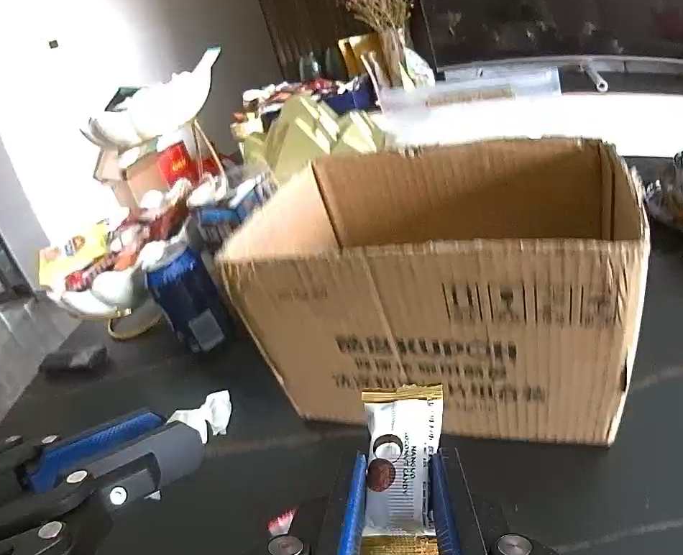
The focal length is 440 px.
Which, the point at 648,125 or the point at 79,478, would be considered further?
the point at 648,125

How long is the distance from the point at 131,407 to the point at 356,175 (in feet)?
1.070

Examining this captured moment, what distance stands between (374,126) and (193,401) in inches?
14.90

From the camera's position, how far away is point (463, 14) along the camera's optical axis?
4.401 ft

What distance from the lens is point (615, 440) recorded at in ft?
0.758

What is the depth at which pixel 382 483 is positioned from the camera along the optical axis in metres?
0.112

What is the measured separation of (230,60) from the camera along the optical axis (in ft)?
10.199

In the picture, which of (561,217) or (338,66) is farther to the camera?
(338,66)

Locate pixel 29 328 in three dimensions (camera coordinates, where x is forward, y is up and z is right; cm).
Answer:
(237.7, -24.2, -206.3)

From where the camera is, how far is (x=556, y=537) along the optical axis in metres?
0.195

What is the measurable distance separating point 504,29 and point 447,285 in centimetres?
152.3

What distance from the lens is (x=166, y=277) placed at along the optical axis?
0.404 m

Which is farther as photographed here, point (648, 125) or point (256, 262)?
point (648, 125)

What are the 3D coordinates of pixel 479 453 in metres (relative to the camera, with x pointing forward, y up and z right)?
(0.261, -0.114, 0.089)

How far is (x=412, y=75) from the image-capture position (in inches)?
57.03

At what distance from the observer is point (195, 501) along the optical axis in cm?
29.8

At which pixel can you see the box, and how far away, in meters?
(449, 294), 0.204 meters

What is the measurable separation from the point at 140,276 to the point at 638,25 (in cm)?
164.3
